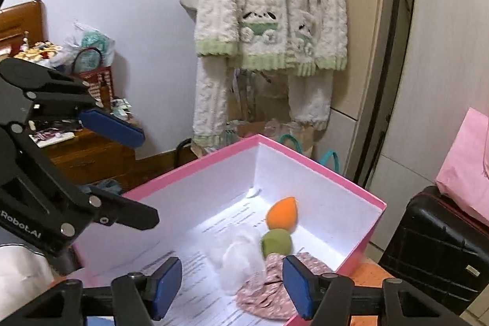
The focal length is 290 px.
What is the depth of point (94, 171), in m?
1.077
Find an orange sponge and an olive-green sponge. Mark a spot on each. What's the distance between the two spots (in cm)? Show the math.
Orange sponge: at (283, 215), depth ≈ 39.7 cm
Olive-green sponge: at (276, 241), depth ≈ 35.1 cm
Difference in the image plane ≈ 3.4 cm
Depth difference = 39.7 - 35.1 = 4.6 cm
Total distance = √(difference in the image plane² + depth difference²) = √(3.4² + 4.6²) = 5.7 cm
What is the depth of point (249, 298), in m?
0.308
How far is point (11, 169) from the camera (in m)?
0.112
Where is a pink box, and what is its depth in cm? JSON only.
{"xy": [235, 184], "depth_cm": 43.0}
